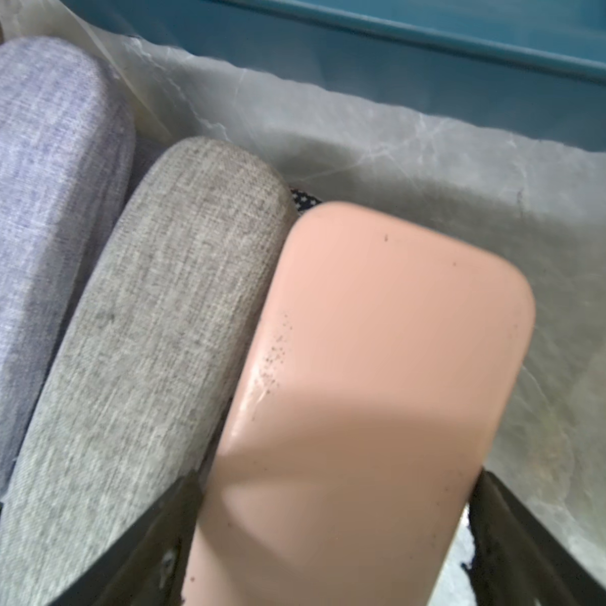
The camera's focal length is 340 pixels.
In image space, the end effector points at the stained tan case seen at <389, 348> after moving up.
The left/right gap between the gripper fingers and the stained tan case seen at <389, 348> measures 1.6 centimeters to the right.
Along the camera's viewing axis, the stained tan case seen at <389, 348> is 8.9 centimeters out.
